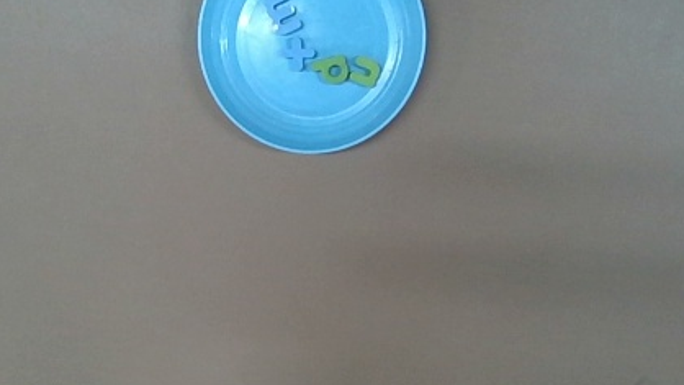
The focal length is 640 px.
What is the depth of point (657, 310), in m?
0.611
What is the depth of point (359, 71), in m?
0.573
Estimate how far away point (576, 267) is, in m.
0.606
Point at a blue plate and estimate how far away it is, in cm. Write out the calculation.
Pixel: (310, 15)
Edges: (198, 36), (424, 36)
Size in pixels = 424 - 198 = 226 px
Physical size ≈ 19.8 cm
Distance = focal length × physical size / size in pixels = 640 × 19.8 / 226 = 56.1 cm
